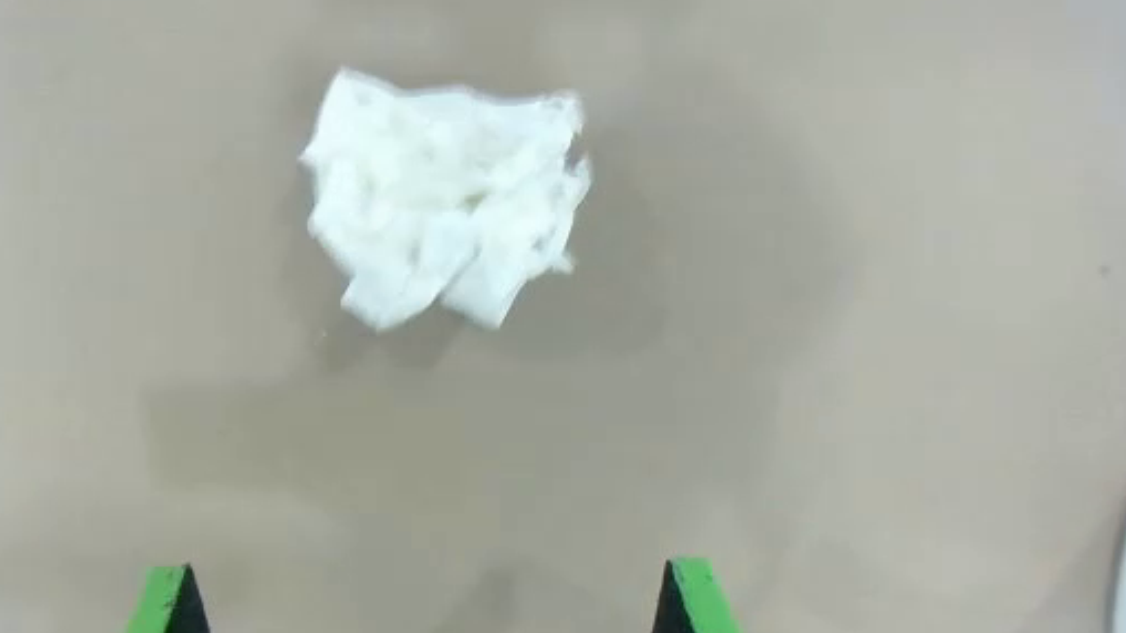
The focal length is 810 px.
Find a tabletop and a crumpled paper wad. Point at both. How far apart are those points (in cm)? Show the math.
Tabletop: at (901, 171), depth ≈ 17.5 cm
Crumpled paper wad: at (450, 229), depth ≈ 15.6 cm
Difference across the image ≈ 10.9 cm
Depth difference = 17.5 − 15.6 = 1.9 cm
Distance = √(difference across the image² + depth difference²) = √(10.9² + 1.9²) = 11.1 cm
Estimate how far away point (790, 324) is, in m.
0.188
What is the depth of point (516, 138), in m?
0.158
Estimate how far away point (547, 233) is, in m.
0.160
